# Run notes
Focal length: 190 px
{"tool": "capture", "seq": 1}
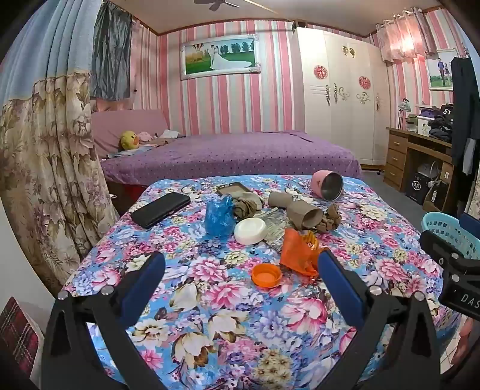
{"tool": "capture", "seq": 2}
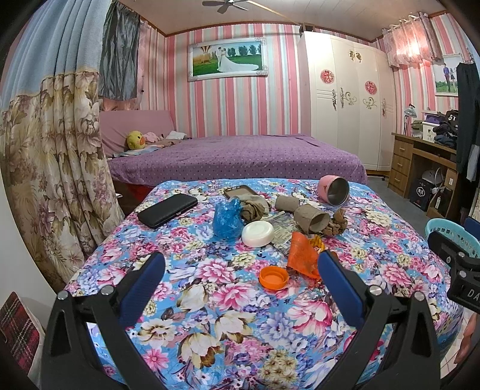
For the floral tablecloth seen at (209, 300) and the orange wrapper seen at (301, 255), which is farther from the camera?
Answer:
The orange wrapper is further.
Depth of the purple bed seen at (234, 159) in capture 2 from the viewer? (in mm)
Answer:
Around 1149 millimetres.
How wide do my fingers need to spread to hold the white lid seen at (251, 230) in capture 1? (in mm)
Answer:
Something like 60 millimetres.
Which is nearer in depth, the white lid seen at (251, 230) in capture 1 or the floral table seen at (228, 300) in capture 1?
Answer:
The floral table is closer.
